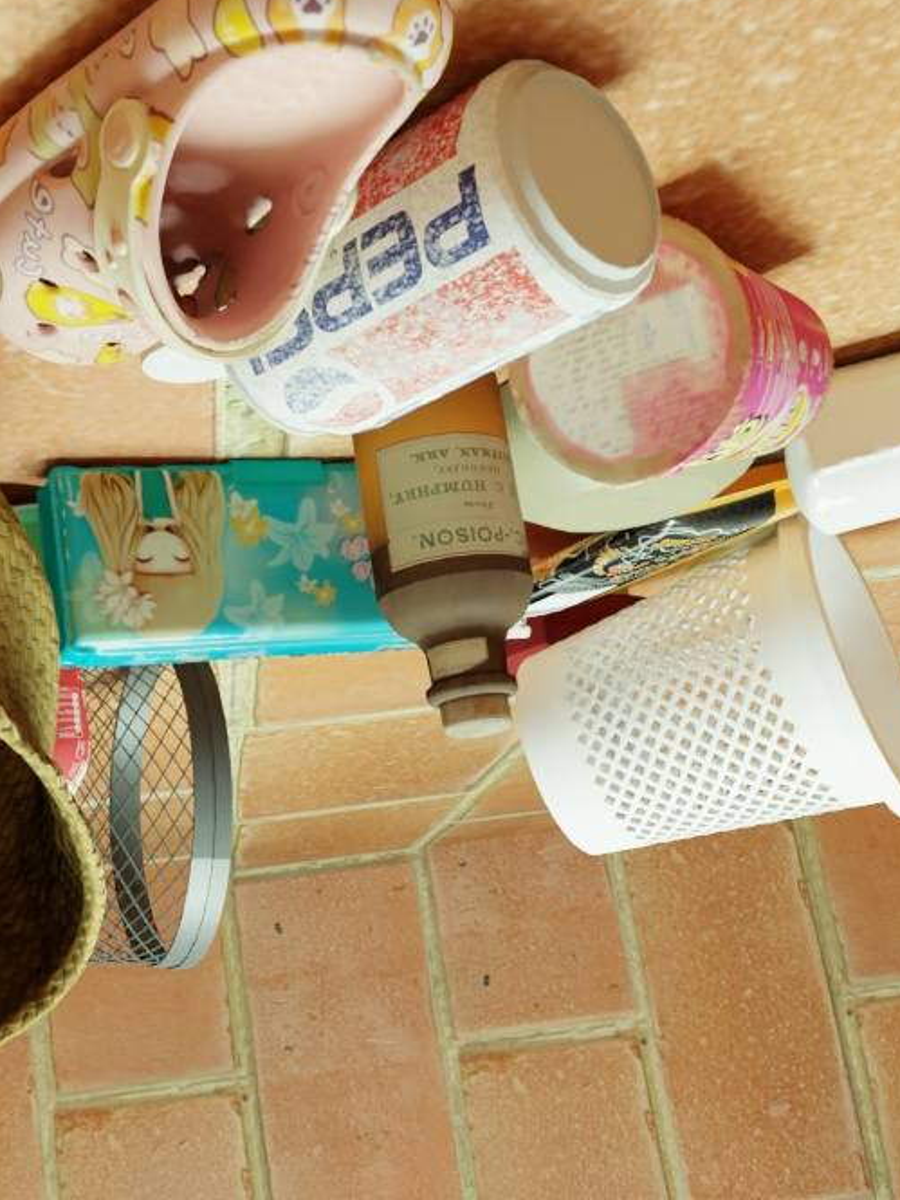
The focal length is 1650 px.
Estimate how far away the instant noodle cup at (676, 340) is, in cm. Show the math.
Opposite edges: (576, 473), (777, 286)
Actual size ≈ 10.5 cm
Size in pixels = √((777 - 576)² + (473 - 286)²) = 275 px
Distance = focal length · actual size / size in pixels = 1650 · 10.5 / 275 = 63.0 cm
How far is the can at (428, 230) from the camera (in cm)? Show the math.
Opposite edges: (246, 400), (634, 136)
Actual size ≈ 14.9 cm
Size in pixels = √((634 - 246)² + (400 - 136)²) = 469 px
Distance = focal length · actual size / size in pixels = 1650 · 14.9 / 469 = 52.4 cm
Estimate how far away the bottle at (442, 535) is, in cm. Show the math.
Opposite edges: (423, 406), (478, 735)
Actual size ≈ 14.3 cm
Size in pixels = √((478 - 423)² + (735 - 406)²) = 334 px
Distance = focal length · actual size / size in pixels = 1650 · 14.3 / 334 = 70.6 cm
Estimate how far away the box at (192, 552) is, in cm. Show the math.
Opposite edges: (20, 511), (409, 648)
Actual size ≈ 20.0 cm
Size in pixels = √((409 - 20)² + (648 - 511)²) = 412 px
Distance = focal length · actual size / size in pixels = 1650 · 20.0 / 412 = 80.1 cm
